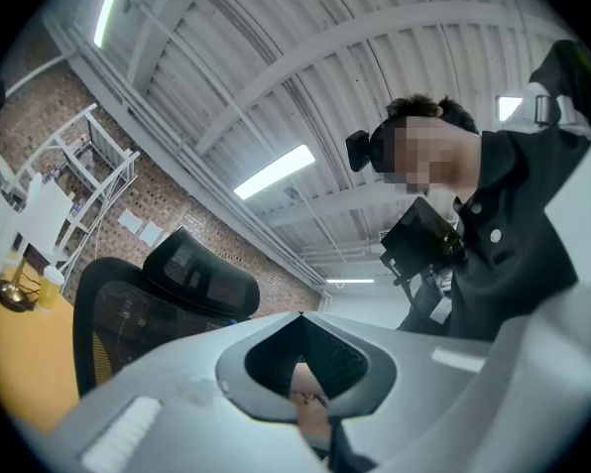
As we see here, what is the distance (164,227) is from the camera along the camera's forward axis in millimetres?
1714

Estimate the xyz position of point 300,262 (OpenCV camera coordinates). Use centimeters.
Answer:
(12.5, 59.1, 338.6)

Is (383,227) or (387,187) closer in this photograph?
(387,187)

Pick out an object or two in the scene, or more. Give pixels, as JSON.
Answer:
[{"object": "chair", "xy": [139, 315]}]

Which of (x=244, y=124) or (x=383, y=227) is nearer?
(x=244, y=124)

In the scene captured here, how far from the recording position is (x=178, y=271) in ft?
0.932

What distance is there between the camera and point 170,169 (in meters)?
1.780

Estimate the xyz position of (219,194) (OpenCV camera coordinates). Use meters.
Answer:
(-1.206, -0.661, 2.185)

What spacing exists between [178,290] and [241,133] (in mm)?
2086

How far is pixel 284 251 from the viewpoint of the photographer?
319.9 cm

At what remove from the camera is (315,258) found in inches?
136.59

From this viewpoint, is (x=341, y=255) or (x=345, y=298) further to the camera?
(x=345, y=298)

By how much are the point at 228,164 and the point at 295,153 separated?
4.845ft

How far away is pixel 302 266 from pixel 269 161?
2.451 metres

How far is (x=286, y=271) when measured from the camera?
365.0 centimetres

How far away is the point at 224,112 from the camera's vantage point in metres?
1.285

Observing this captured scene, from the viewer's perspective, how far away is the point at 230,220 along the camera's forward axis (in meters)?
2.562

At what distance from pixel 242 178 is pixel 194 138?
102.7 cm
